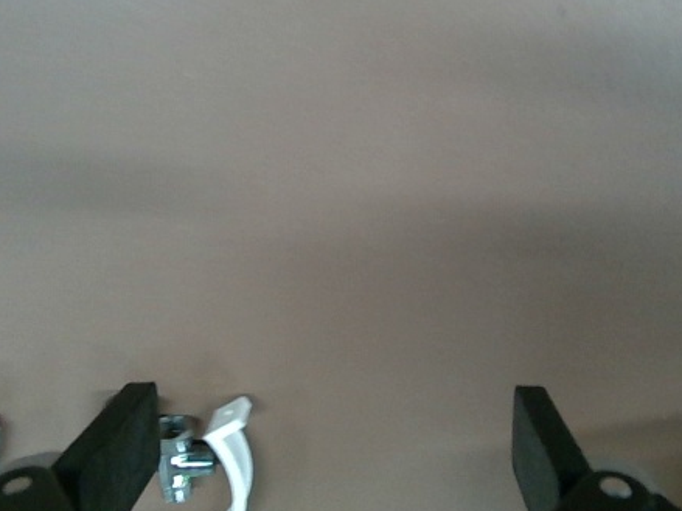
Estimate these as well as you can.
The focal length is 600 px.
- Give a pixel on the clamp, and its distance along the optical axis in inches.
- <240, 476>, 15.3 inches
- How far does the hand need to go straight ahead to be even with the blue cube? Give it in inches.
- I can't tell, because I don't see any blue cube.
